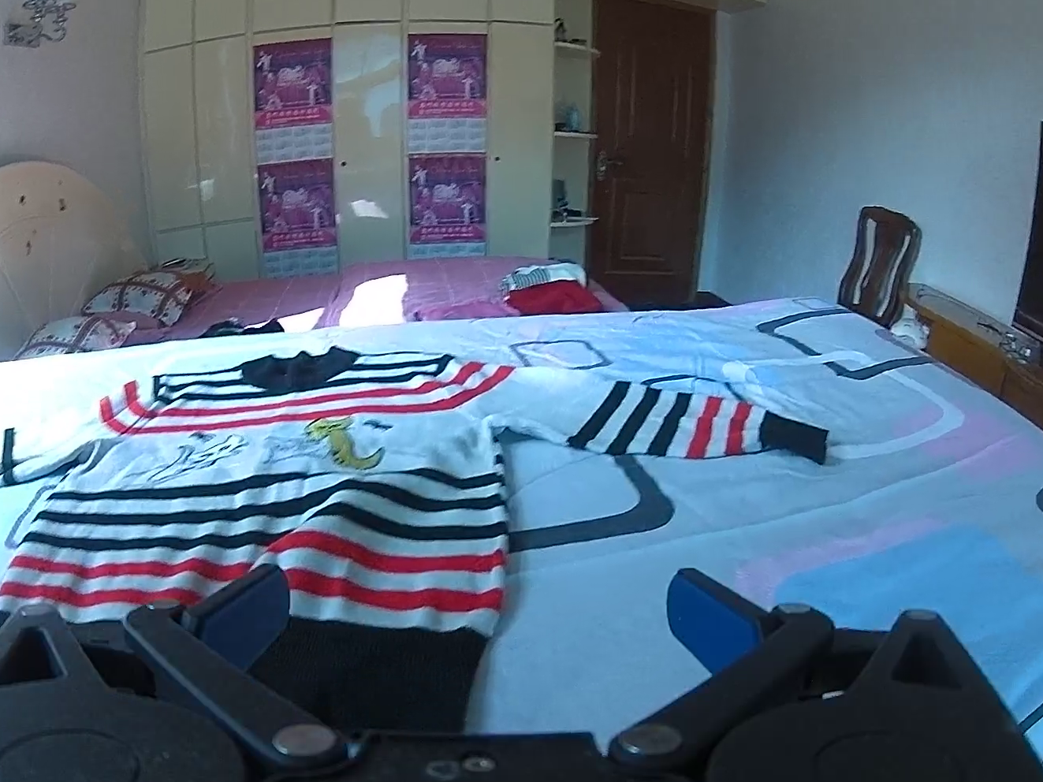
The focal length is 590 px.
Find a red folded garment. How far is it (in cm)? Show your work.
Pixel: (555, 297)
Edges: (507, 299), (595, 295)
Apparent span = sqrt((595 - 507)^2 + (299 - 295)^2) = 88 px
Real span ≈ 27.3 cm
Depth = focal length * real span / apparent span = 590 * 27.3 / 88 = 183.0 cm
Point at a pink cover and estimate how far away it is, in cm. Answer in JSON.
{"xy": [409, 289], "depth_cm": 198.1}
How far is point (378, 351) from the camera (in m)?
0.776
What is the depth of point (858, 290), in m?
2.307
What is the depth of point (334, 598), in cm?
36.3
